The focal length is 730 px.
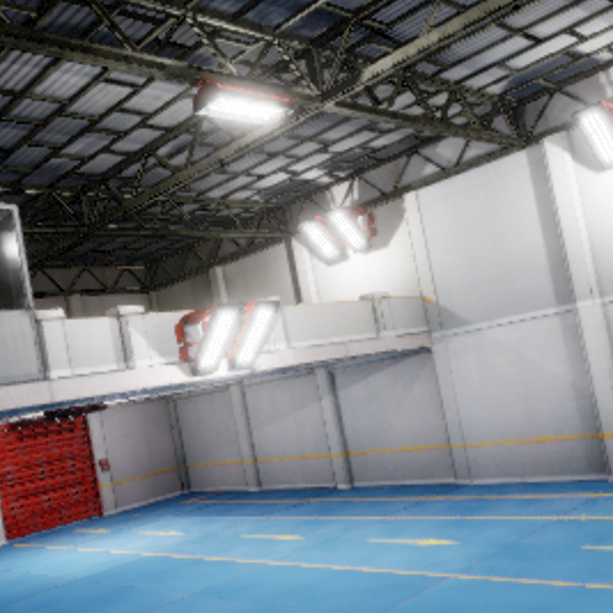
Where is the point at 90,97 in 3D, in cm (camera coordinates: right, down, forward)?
(-400, -376, 1331)

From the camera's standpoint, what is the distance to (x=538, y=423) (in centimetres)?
1889

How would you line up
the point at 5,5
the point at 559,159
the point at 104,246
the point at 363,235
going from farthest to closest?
the point at 104,246 → the point at 363,235 → the point at 559,159 → the point at 5,5

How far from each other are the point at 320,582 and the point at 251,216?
14758 millimetres

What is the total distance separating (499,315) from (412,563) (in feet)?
27.5

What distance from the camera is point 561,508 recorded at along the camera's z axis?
50.9 ft

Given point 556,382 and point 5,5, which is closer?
point 5,5

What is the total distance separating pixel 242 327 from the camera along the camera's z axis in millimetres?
15397

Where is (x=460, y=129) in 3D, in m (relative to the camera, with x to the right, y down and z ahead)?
(3.09, -3.65, 16.65)

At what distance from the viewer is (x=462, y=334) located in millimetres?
20098

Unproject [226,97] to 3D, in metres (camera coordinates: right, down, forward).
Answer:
(-1.24, -2.98, 10.87)

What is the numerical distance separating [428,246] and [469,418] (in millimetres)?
4711

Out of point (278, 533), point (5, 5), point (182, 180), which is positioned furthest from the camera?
point (278, 533)

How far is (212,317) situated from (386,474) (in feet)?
34.4

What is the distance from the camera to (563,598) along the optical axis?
1003 cm

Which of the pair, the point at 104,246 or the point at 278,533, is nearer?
the point at 278,533

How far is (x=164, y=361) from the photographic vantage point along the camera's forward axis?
13656mm

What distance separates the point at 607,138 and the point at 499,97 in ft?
8.50

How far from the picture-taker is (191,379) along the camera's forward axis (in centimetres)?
1401

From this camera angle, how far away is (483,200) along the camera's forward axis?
1966cm

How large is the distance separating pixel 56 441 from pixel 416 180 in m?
14.4

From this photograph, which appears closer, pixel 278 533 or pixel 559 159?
pixel 278 533

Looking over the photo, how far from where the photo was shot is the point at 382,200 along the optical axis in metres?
21.5
